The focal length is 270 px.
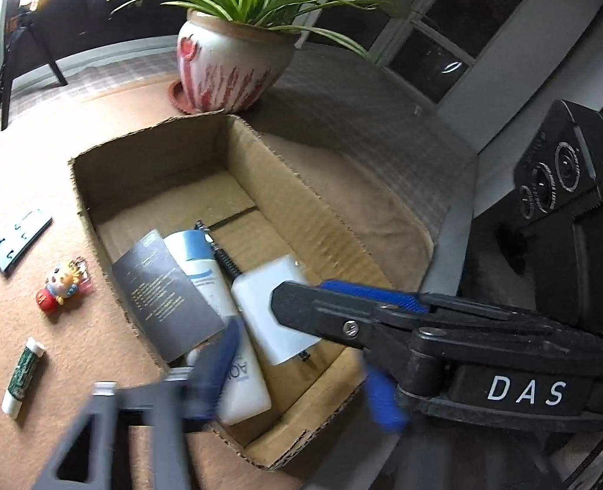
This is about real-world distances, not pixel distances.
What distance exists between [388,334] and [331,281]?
0.249ft

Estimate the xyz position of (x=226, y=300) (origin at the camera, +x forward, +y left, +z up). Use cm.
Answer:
(18.0, 5.2, -3.9)

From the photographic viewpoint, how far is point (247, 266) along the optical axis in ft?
0.77

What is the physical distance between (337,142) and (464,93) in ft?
3.78

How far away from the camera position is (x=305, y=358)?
0.666ft

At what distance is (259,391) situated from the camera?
6.04 inches

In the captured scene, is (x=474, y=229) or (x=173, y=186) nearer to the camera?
(x=173, y=186)

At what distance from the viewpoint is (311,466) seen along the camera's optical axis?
0.16 meters

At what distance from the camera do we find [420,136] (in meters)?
0.71

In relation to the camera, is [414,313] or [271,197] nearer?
[414,313]

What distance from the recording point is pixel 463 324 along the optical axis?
2.36 inches

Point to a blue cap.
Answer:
(199, 255)

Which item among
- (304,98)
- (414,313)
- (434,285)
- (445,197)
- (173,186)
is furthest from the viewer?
(445,197)

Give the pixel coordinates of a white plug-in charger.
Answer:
[271,316]

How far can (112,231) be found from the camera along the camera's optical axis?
0.621 feet

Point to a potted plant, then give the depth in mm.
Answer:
(229, 69), 255 mm

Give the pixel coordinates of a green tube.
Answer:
(24, 374)

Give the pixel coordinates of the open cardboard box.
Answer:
[82, 199]

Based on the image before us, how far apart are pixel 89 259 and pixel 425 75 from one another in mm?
1573

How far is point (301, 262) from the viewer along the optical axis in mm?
260

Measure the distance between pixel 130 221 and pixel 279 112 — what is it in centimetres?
31.4

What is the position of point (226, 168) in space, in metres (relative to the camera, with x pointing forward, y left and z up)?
(0.279, 0.082, 0.084)

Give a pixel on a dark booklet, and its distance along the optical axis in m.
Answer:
(164,298), 0.165 m
